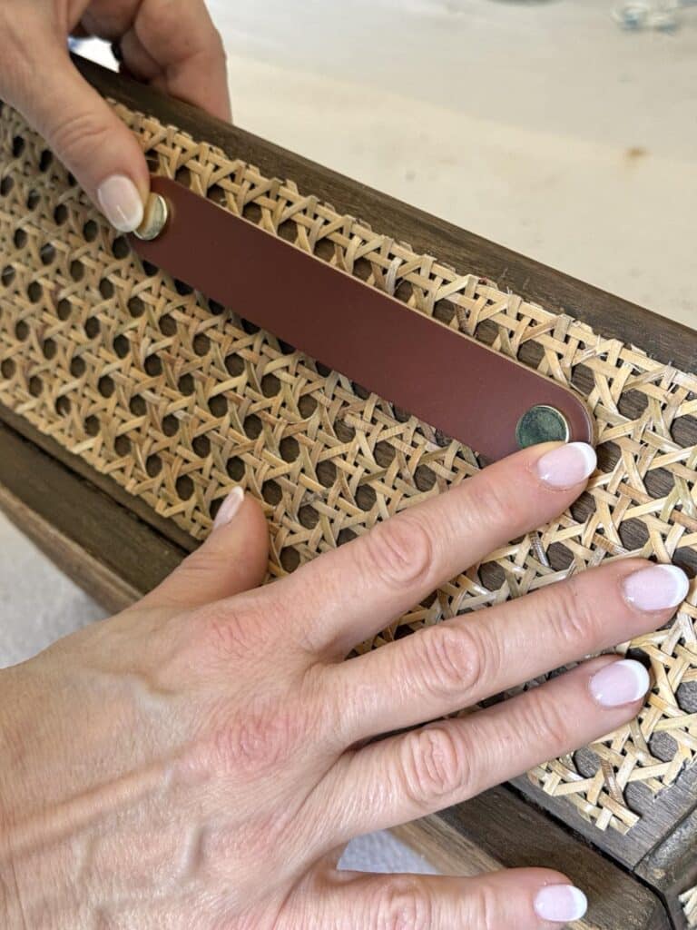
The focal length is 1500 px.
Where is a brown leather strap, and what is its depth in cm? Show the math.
Position in the image: (354, 326)
Edge pixels: (153, 189), (592, 438)
Size in pixels = sqrt((592 - 153)^2 + (438 - 189)^2) = 505 px
Actual size ≈ 11.3 cm
Distance = focal length * actual size / size in pixels = 1500 * 11.3 / 505 = 33.6 cm
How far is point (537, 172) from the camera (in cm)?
50.3
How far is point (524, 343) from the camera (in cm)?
32.4
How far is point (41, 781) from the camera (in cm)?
31.4
